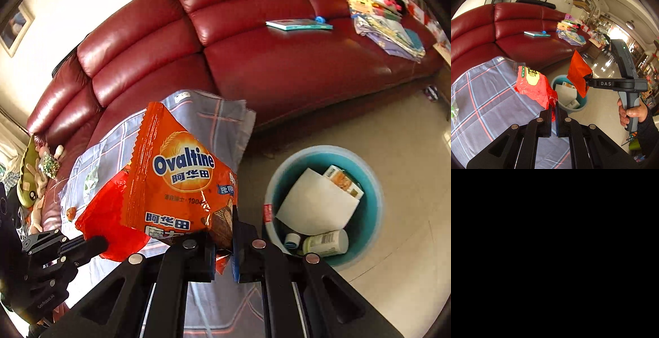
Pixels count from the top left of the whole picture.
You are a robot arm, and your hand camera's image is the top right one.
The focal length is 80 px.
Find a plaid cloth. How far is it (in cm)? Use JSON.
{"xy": [490, 97], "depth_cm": 22.1}
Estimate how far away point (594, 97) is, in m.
1.08
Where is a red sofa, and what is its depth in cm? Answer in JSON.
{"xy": [529, 49], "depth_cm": 58.6}
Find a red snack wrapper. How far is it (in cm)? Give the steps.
Location: (534, 87)
Edge pixels: (529, 98), (543, 75)
Apparent span = sqrt((543 - 529)^2 + (98 - 75)^2) = 27 px
Physical span ≈ 5.0 cm
Distance = focal length * physical span / apparent span = 80 * 5.0 / 27 = 14.8 cm
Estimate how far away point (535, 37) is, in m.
0.77
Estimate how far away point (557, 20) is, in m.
1.12
